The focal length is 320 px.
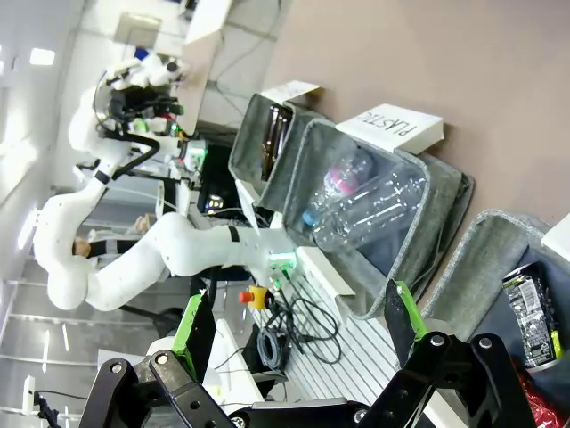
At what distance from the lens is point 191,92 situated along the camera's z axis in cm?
181.8

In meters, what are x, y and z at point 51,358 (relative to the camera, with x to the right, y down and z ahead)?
(-2.197, 1.294, 2.285)

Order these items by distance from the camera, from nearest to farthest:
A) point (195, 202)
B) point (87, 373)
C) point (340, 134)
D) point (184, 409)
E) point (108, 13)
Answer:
point (184, 409) < point (340, 134) < point (195, 202) < point (87, 373) < point (108, 13)

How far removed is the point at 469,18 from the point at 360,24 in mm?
268

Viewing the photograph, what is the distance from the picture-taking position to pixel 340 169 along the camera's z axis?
23.07 inches

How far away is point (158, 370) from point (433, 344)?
9.0 centimetres

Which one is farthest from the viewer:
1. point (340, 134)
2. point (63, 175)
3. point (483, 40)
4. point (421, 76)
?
point (63, 175)

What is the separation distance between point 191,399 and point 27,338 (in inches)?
136.61

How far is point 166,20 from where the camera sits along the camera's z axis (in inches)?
173.17

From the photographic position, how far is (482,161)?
0.36m

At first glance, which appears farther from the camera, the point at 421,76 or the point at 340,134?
the point at 340,134

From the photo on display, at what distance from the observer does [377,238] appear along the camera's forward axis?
1.617 feet

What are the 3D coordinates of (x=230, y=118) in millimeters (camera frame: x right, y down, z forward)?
(-424, -784, 2402)

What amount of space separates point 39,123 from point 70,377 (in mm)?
3158

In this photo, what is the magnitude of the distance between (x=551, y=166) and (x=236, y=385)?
3.331 feet

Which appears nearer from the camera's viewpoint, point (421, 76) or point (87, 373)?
point (421, 76)

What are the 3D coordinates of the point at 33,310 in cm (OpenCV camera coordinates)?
(-259.0, 93.3, 253.1)

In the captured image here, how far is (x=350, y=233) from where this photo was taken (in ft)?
1.75

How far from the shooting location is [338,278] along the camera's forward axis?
19.67 inches

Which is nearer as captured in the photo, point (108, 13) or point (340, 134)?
point (340, 134)

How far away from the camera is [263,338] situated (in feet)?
3.34

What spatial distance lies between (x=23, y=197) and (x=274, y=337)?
3.84 metres

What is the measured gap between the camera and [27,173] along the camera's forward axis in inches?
122.12
